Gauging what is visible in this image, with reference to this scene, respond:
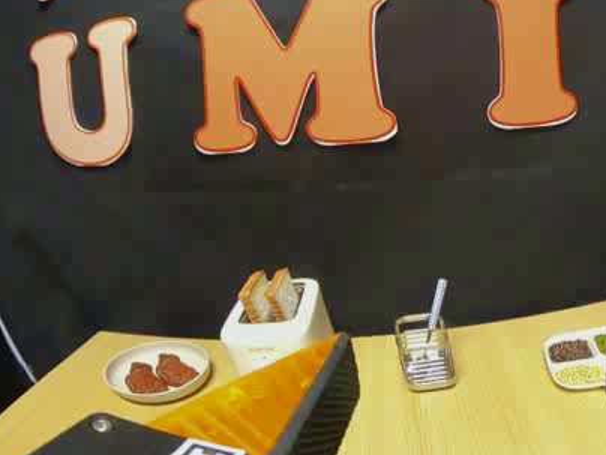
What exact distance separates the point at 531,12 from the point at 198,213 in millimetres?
717

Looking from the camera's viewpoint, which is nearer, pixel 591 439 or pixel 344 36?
pixel 591 439

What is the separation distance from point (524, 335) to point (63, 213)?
0.967 m

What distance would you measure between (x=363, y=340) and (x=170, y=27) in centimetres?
72.0

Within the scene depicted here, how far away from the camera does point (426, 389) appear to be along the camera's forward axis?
0.643 metres

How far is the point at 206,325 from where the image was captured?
982mm

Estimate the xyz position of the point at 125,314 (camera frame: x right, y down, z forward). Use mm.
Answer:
(-414, 233, 1052)

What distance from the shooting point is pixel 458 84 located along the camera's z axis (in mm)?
732

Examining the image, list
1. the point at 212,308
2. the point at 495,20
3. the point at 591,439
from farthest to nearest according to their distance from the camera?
the point at 212,308, the point at 495,20, the point at 591,439

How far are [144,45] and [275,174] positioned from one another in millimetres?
379

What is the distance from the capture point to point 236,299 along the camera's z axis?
0.941 m

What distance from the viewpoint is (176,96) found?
2.795ft

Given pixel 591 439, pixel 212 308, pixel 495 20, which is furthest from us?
pixel 212 308

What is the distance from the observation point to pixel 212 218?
90.1 cm

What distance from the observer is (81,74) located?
0.910 m

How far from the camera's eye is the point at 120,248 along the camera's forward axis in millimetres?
992

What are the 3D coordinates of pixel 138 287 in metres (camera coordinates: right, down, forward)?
(-0.359, 0.155, 1.011)

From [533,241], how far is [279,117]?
49.4 centimetres

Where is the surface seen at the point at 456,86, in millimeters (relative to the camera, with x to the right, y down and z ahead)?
(242, -261, 733)

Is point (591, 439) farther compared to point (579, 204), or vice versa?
point (579, 204)

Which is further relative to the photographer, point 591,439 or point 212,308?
point 212,308

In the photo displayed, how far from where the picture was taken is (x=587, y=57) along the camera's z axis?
671mm

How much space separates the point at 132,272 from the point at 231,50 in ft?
1.793
